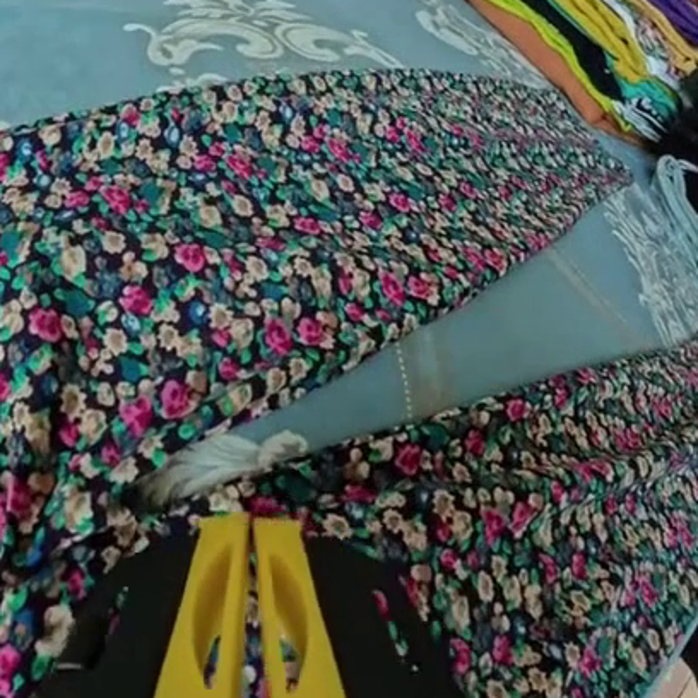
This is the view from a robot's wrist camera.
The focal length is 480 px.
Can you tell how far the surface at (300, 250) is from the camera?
The distance from the camera to the surface at (300, 250) is 31 cm.
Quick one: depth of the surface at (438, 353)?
From the lens, the surface at (438, 353) is about 33 cm away.
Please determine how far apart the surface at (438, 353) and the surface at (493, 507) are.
The surface at (438, 353) and the surface at (493, 507) are 11 cm apart.
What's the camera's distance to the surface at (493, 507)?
The range from the camera to the surface at (493, 507) is 27 cm.
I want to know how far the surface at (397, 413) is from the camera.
The surface at (397, 413) appears at a camera distance of 30 cm.
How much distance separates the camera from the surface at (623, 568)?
The surface at (623, 568) appears at a camera distance of 30 cm.
